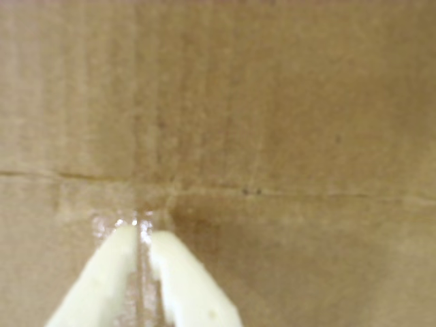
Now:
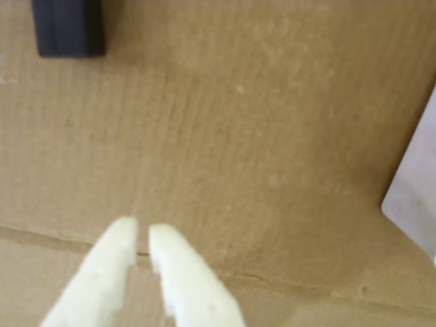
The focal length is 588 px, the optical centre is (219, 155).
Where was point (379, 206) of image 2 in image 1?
out of view
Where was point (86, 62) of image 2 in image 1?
out of view
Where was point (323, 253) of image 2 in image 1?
[370, 108]
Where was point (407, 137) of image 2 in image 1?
out of view
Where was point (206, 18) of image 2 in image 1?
out of view
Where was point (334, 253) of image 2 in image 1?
[394, 104]
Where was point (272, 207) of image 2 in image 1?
[232, 11]
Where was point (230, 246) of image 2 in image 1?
[163, 126]
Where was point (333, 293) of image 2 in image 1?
[412, 202]
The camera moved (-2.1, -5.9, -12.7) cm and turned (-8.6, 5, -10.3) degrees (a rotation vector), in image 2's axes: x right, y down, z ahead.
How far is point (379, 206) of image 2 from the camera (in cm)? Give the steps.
Same point in image 1: out of view, so can't triangulate
Depth ≈ 22.6 cm
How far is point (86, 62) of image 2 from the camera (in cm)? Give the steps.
Same point in image 1: out of view, so can't triangulate
Depth ≈ 19.6 cm
